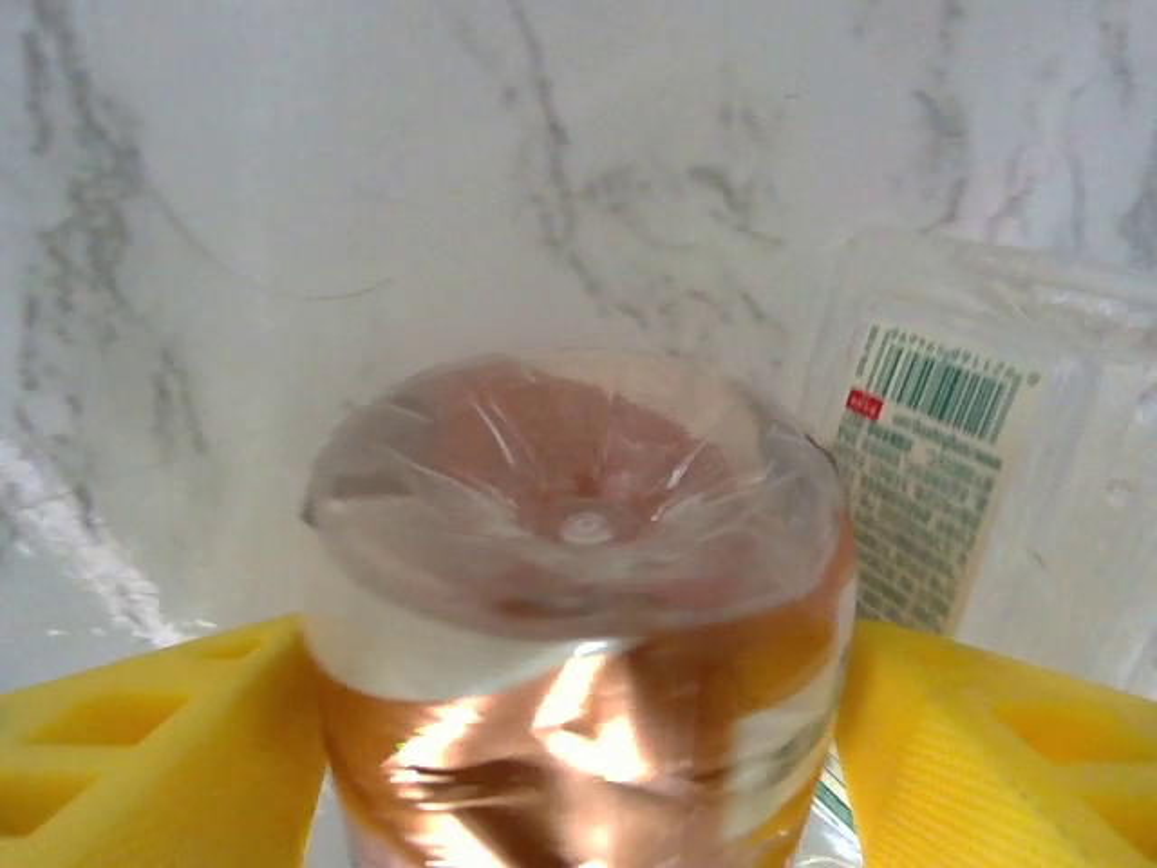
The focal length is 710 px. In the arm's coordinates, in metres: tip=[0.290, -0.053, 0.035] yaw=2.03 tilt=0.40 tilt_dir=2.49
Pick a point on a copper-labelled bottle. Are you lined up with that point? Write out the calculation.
Copper-labelled bottle: pixel (581, 577)
Where the gripper would land: (583, 651)
Offset right in the picture ≈ -0.005 m
Offset up in the picture ≈ 0.021 m
Picture right, in the arm's axes = (cos(yaw), sin(yaw)) = (cos(2.03), sin(2.03)) = (-0.443, 0.896)
Picture up, in the arm's axes = (-sin(yaw), cos(yaw)) = (-0.896, -0.443)
Move = offset right × picture right + offset up × picture up = -0.005 × (-0.443, 0.896) + 0.021 × (-0.896, -0.443) = (-0.017, -0.014) m
Target = tip + move = (0.290, -0.053) + (-0.017, -0.014) = (0.273, -0.067) m
Distance to move = √((-0.017)² + (-0.014)²) = 0.022 m
Lined up (within 0.02 m)? 0.022 ≥ 0.02, so no
